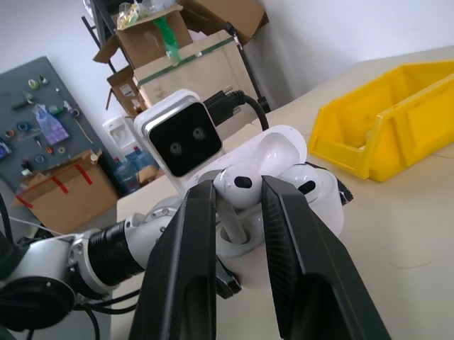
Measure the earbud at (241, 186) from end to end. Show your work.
Actual size ≈ 1.6 cm
Endpoints: (224, 169), (257, 202)
Size in pixels = √((257 − 224)² + (202 − 169)²) = 47 px
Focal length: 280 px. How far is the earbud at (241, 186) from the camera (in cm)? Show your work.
Distance from the camera = focal length × actual size / size in pixels = 280 × 1.6 / 47 = 9.5 cm
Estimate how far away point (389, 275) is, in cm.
23.2
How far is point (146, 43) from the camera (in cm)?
107.6
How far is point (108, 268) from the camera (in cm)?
26.0
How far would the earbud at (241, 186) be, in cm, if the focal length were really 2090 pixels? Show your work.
Distance from the camera = focal length × actual size / size in pixels = 2090 × 1.6 / 47 = 71.1 cm
